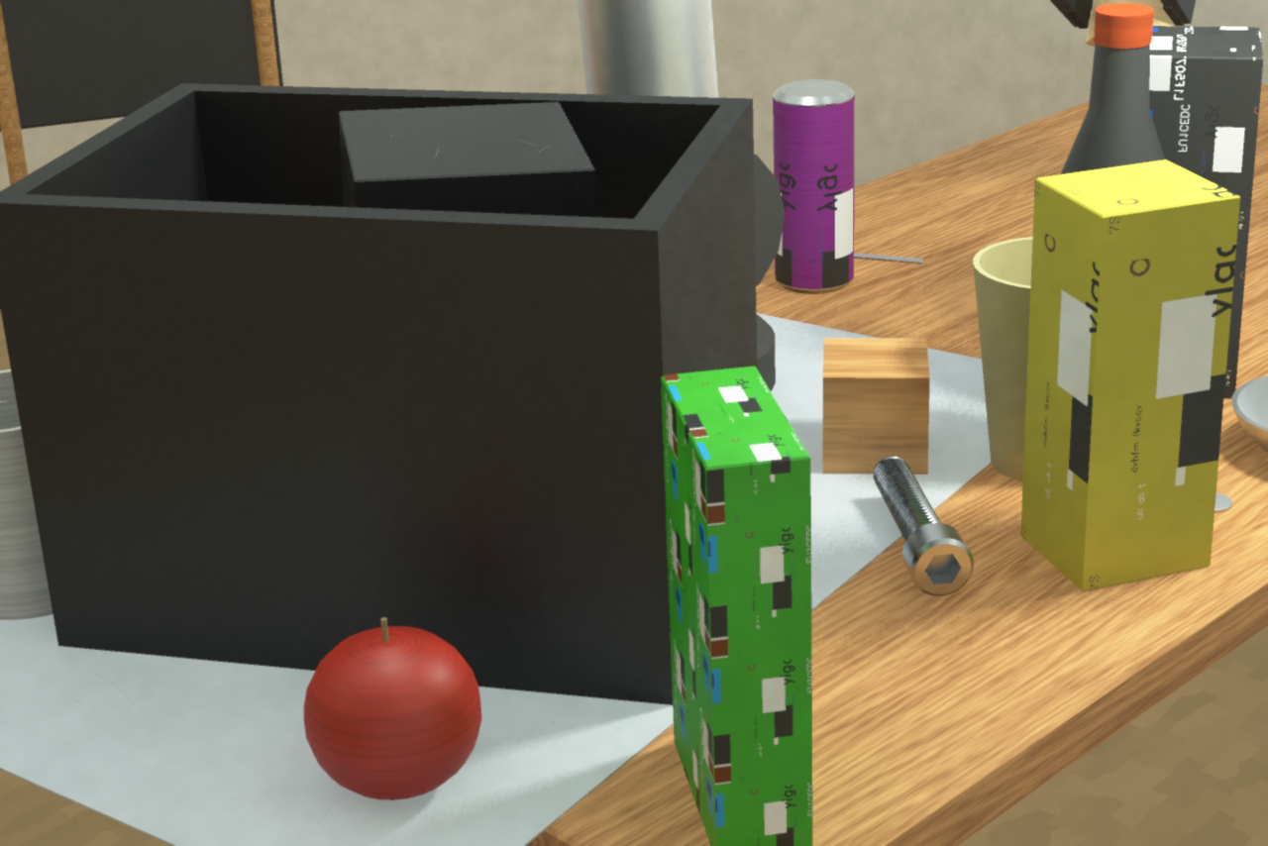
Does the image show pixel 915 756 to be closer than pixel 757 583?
No

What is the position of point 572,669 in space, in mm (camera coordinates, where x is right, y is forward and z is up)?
(-27, 926, -109)

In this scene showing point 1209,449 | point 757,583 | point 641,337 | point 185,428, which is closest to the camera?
point 757,583

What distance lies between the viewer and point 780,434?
769 mm

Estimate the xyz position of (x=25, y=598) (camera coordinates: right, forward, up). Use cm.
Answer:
(-29.5, 101.2, -8.5)

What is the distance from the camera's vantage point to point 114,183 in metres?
0.99

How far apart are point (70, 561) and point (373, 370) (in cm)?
19.1

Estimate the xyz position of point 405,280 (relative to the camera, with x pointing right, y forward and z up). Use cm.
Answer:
(-9.5, 86.8, 5.9)

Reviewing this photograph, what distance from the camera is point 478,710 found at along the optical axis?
856 millimetres

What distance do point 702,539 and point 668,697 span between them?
0.565 ft

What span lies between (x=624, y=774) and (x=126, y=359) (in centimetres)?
28.3

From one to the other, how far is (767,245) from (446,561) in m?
0.35

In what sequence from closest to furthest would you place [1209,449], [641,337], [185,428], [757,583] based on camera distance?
[757,583]
[641,337]
[185,428]
[1209,449]

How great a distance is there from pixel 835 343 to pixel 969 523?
0.456 ft

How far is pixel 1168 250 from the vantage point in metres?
0.94

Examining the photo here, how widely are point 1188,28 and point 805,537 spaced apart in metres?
0.56

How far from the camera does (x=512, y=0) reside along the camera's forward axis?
4268 mm

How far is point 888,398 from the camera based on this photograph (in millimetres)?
1111

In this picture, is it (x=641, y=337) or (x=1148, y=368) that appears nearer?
(x=641, y=337)

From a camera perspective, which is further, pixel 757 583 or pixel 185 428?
pixel 185 428

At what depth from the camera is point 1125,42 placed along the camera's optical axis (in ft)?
3.58

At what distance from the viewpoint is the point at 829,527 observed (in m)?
1.07

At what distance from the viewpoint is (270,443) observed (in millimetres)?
916
